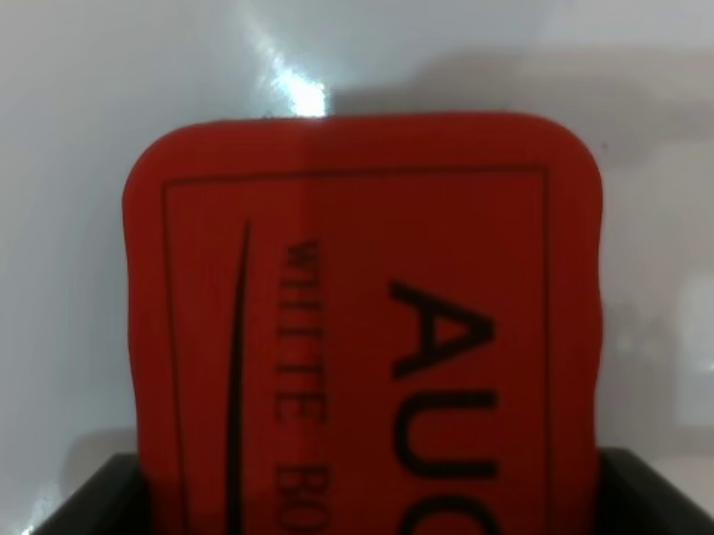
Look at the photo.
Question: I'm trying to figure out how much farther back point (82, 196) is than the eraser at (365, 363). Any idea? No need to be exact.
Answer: 2 centimeters.

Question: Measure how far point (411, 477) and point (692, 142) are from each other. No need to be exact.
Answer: 6 centimeters.

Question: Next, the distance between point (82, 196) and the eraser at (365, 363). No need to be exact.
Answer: 5 centimeters.

